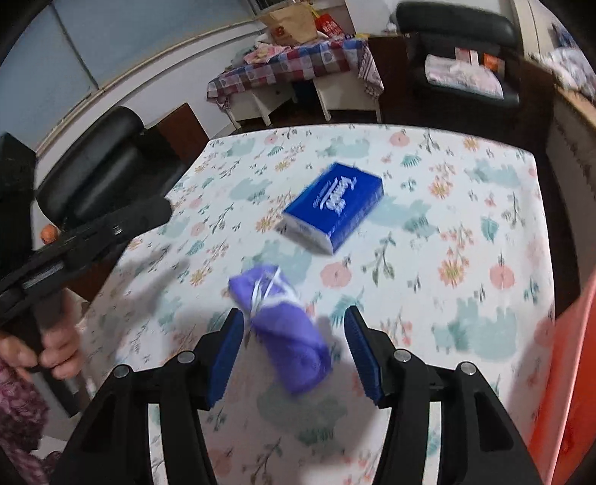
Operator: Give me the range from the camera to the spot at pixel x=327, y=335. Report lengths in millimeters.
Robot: 143 mm
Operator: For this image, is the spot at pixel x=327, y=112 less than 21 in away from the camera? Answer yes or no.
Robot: no
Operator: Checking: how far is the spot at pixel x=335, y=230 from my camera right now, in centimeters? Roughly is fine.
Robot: 16 cm
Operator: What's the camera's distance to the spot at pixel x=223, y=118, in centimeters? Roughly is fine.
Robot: 171 cm
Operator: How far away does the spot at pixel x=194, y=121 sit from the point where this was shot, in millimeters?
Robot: 834 mm
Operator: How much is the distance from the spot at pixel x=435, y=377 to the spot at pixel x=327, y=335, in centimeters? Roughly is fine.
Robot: 9 cm
